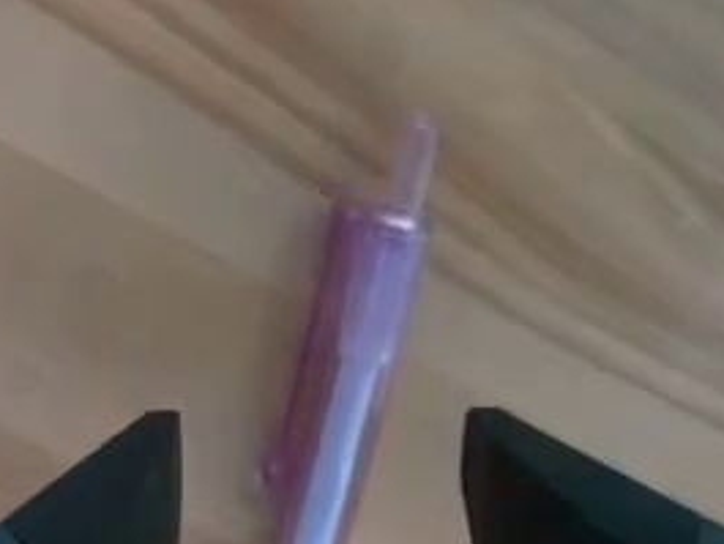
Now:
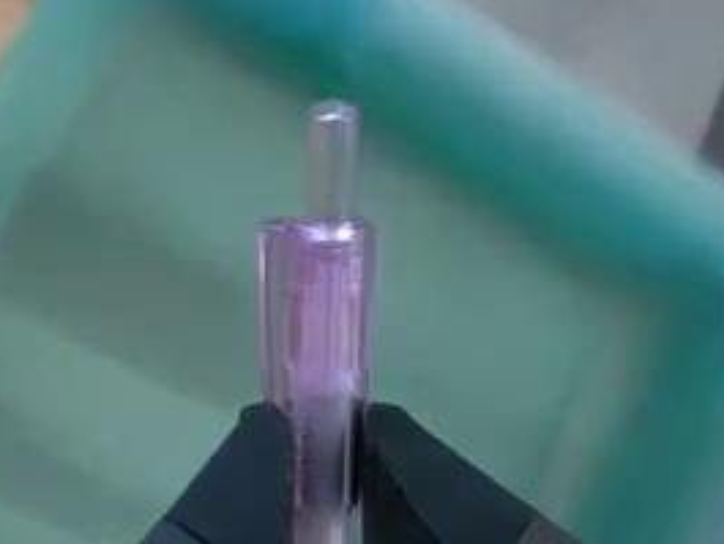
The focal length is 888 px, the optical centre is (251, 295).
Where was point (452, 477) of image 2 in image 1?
on the gripper
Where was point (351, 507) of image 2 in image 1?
on the gripper
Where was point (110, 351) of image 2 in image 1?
out of view
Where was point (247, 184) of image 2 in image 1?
out of view
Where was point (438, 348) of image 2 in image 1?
out of view
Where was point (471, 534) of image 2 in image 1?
on the gripper
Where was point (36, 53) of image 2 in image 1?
out of view
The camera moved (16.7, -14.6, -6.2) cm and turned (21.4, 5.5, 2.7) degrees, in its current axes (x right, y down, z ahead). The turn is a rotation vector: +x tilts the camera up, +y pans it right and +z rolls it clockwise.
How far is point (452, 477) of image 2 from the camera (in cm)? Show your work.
In image 1: it moves with the camera, so can't triangulate
Estimated depth: about 8.4 cm
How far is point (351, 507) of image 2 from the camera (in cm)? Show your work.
In image 1: it moves with the camera, so can't triangulate
Estimated depth: about 10.3 cm
